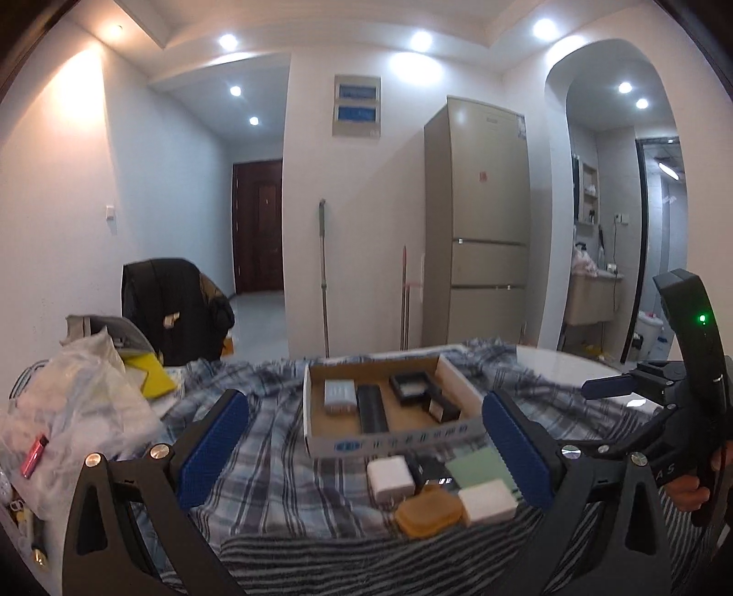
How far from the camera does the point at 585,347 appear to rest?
7.180ft

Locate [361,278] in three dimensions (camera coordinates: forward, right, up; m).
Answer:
(1.840, -0.032, 0.201)

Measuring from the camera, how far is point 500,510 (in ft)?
0.603

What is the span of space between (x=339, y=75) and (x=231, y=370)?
1.992 metres

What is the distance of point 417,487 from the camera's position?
240 millimetres

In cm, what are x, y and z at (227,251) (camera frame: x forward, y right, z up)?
(392.9, -214.0, 90.9)

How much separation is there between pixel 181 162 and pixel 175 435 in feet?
9.893

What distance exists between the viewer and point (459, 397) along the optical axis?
41.4 centimetres

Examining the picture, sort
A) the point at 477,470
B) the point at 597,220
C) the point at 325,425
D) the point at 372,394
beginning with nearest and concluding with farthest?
the point at 477,470, the point at 325,425, the point at 372,394, the point at 597,220

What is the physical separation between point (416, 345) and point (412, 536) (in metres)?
1.868

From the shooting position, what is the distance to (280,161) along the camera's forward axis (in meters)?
3.833

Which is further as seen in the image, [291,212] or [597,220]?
[597,220]

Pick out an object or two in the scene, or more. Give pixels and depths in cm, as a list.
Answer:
- green card (477, 463): 27.4 cm
- silver block (340, 394): 40.5 cm
- white charger (391, 477): 24.8 cm
- black jacket (170, 312): 121.6 cm
- long black bar (372, 408): 38.6 cm
- fridge (486, 229): 137.1 cm

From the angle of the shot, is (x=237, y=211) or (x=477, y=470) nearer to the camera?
(x=477, y=470)

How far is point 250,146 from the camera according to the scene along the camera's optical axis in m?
3.676

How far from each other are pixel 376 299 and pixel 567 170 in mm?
1666

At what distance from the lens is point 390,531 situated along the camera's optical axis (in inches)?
7.84

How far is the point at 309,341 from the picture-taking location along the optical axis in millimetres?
1904
